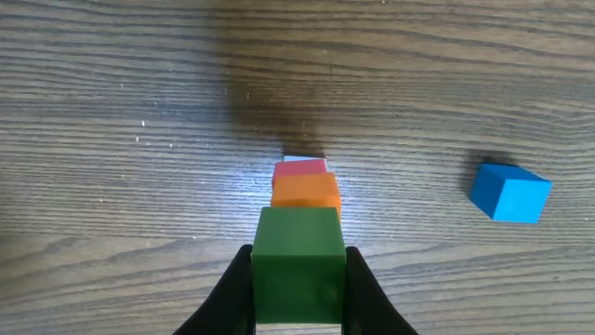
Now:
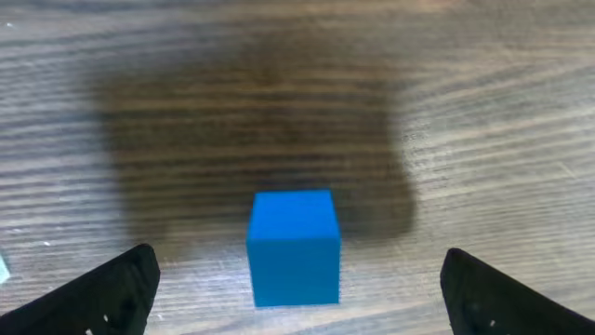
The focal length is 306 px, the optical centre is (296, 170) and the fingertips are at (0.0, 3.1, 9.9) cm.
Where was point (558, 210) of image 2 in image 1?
out of view
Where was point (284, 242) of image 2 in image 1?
[524, 183]
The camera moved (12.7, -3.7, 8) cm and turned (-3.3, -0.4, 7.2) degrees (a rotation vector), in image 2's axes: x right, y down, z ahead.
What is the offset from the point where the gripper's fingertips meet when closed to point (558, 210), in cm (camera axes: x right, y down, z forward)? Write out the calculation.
In image 1: out of view, so can't triangulate
Depth ≈ 11.2 cm
Right of the camera = (x − centre x) × depth / focal length = (558 − 296) × 11.2 / 306 = 9.6 cm
Down from the camera = (y − centre y) × depth / focal length = (210 − 170) × 11.2 / 306 = 1.5 cm
Offset = (right, down, depth) − fingertips = (9.6, 1.5, 11.2) − (0.0, 3.1, 9.9) = (9.6, -1.6, 1.3) cm
Between the fingers? no
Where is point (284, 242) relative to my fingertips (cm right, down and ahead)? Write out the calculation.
In image 1: (524, 183)
Lens distortion: small
With the camera's turn undone = (524, 183) rotated by (3.3, 0.4, -7.2) degrees = (526, 136)
Disparity in x = 526 − 284 = 242 px
Pixels from centre = 526 − 296 = 230 px
Depth = (focal length × move right − pixels from centre × move ahead) / disparity = (306 × 12.7 − 230 × 8) / 242 = (3886.2 − 1840) / 242 = 2046.2 / 242 = 8.5 cm
Right of the camera = (x − centre x) × depth / focal length = (284 − 296) × 8.5 / 306 = -0.3 cm
Down from the camera = (y − centre y) × depth / focal length = (242 − 170) × 8.5 / 306 = 2.0 cm
Offset = (right, down, depth) − fingertips = (-0.3, 2.0, 8.5) − (0.0, 3.1, 9.9) = (-0.3, -1.1, -1.4) cm
Between the fingers? maybe
